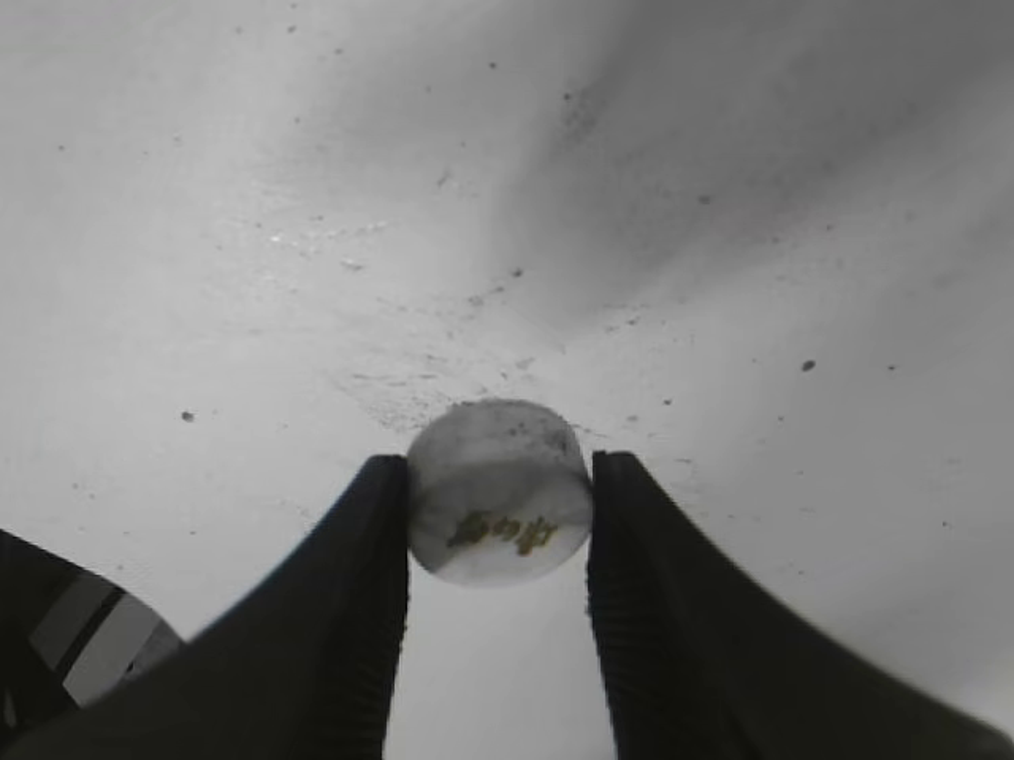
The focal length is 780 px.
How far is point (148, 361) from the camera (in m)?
0.175
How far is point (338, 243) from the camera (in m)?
0.157
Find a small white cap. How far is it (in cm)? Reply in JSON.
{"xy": [498, 490], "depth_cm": 10.9}
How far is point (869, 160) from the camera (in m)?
0.142
